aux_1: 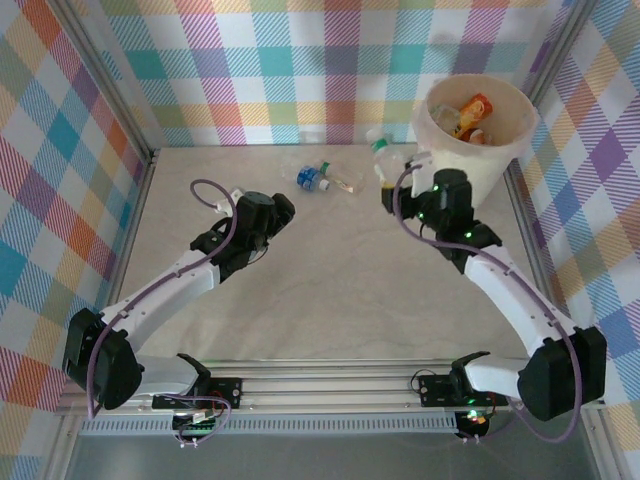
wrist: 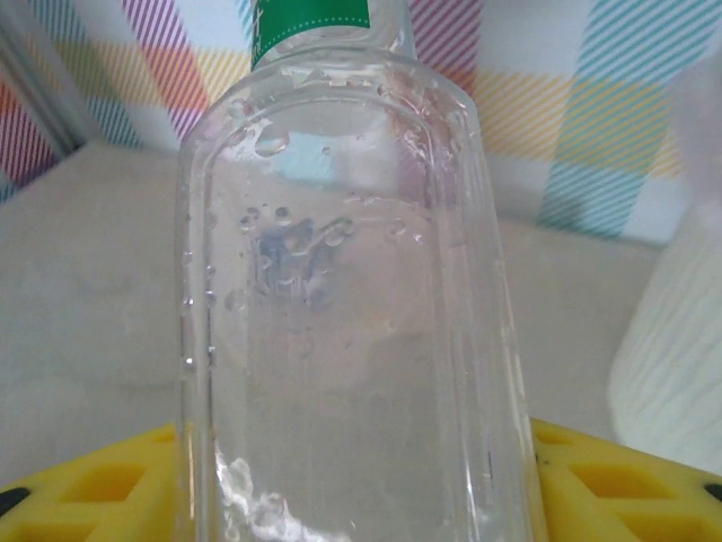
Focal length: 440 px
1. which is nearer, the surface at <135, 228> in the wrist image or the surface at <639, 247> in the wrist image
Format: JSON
{"estimate": "surface at <639, 247> in the wrist image"}
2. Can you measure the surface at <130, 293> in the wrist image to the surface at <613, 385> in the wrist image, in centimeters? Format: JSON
{"estimate_cm": 48.9}
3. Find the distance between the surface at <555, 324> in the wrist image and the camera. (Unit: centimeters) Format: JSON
{"estimate_cm": 41.4}
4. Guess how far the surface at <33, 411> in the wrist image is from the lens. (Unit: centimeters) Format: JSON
{"estimate_cm": 40.9}
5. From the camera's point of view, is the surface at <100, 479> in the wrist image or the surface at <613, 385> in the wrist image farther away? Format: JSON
{"estimate": "surface at <613, 385> in the wrist image"}
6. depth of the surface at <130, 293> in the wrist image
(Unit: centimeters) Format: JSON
{"estimate_cm": 49.9}
